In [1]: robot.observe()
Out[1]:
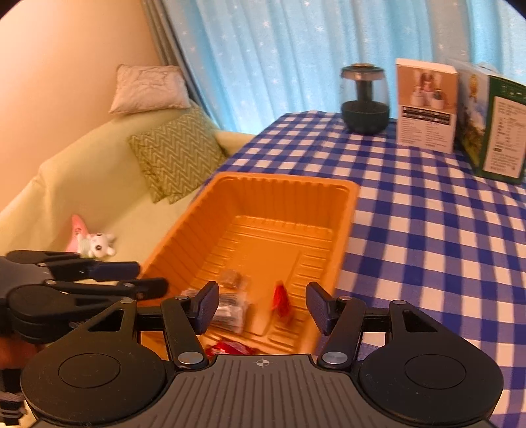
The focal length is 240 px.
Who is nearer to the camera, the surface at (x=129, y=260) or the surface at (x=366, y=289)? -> the surface at (x=366, y=289)
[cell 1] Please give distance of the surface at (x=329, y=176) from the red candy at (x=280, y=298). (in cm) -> 26.0 centimetres
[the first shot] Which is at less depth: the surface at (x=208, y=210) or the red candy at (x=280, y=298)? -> the red candy at (x=280, y=298)
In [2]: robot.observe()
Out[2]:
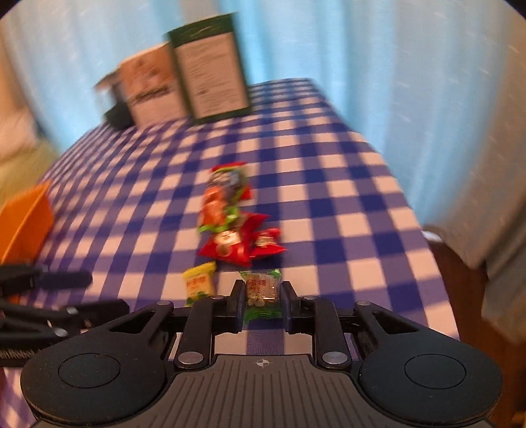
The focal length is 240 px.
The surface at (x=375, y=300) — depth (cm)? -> 17.7 centimetres
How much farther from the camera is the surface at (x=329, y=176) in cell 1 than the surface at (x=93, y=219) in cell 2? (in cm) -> 11.0 centimetres
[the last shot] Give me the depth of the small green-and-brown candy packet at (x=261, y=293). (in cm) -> 13.5 centimetres
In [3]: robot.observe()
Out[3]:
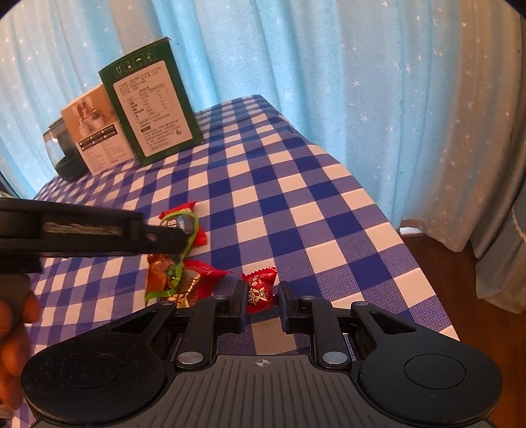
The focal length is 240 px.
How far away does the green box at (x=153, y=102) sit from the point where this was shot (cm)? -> 34.3 centimetres
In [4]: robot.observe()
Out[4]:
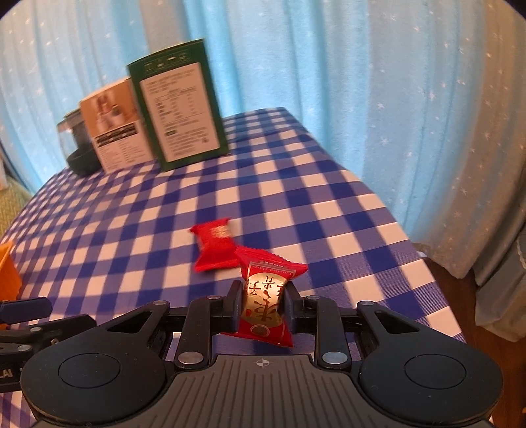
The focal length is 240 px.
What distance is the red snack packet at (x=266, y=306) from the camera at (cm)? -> 12.8 centimetres
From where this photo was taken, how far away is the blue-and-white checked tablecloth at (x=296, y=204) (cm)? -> 29.0 centimetres
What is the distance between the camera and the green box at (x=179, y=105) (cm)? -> 34.2 centimetres
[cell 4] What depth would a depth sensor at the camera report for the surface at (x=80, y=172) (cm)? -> 48.9 centimetres
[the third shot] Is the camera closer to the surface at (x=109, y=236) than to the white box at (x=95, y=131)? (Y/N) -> Y
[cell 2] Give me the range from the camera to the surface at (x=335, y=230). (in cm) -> 23.2 centimetres
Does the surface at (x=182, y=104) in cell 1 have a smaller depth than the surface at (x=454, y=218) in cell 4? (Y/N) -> N
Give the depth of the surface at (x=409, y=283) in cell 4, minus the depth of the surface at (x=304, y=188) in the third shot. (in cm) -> -8.3 centimetres
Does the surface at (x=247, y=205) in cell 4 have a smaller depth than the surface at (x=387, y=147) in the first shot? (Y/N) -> Y
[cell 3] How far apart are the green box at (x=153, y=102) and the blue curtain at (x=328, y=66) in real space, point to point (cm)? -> 48.6 centimetres
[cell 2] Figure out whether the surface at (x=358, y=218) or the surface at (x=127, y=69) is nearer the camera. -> the surface at (x=358, y=218)
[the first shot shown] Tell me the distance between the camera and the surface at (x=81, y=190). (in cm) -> 97.6 centimetres
